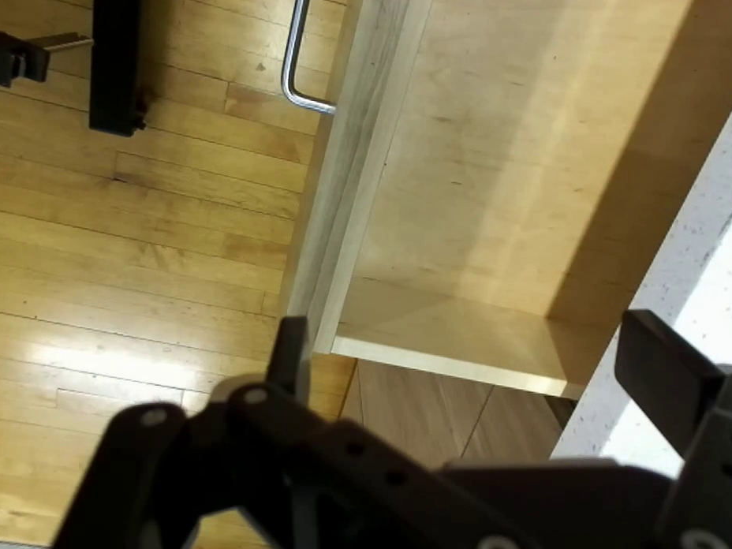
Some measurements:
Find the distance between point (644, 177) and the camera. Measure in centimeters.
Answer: 40.3 cm
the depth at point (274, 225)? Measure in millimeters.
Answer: 1211 mm
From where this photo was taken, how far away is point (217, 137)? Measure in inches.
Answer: 44.4 in
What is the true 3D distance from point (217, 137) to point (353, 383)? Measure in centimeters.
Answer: 55.0 cm
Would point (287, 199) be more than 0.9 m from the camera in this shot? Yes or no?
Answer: Yes
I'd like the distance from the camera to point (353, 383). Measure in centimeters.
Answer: 112.5 cm
